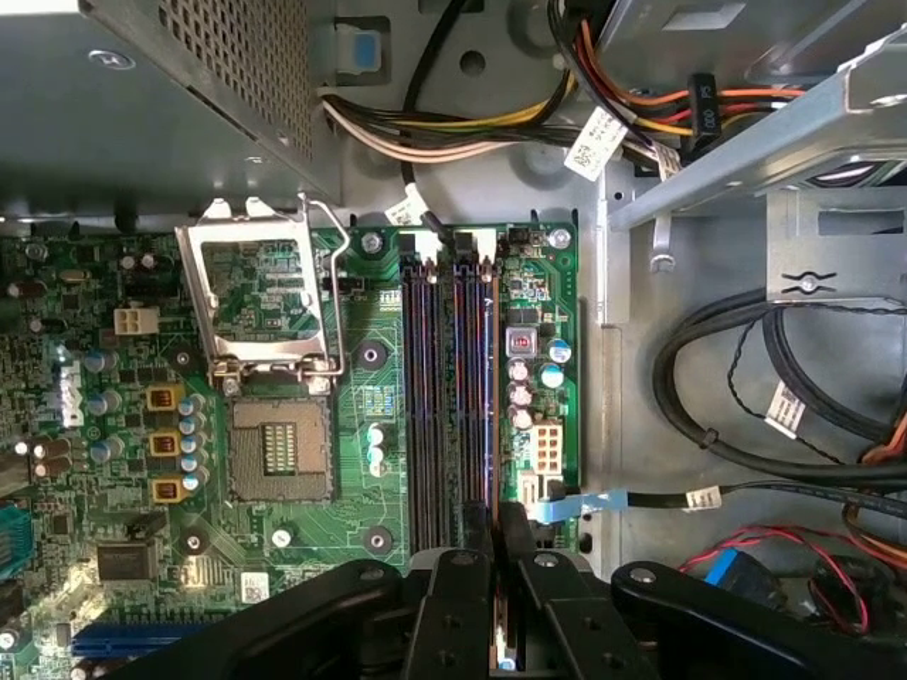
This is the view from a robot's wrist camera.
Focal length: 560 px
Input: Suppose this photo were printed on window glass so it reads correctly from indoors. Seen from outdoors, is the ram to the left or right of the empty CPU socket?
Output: left
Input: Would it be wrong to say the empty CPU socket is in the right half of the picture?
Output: yes
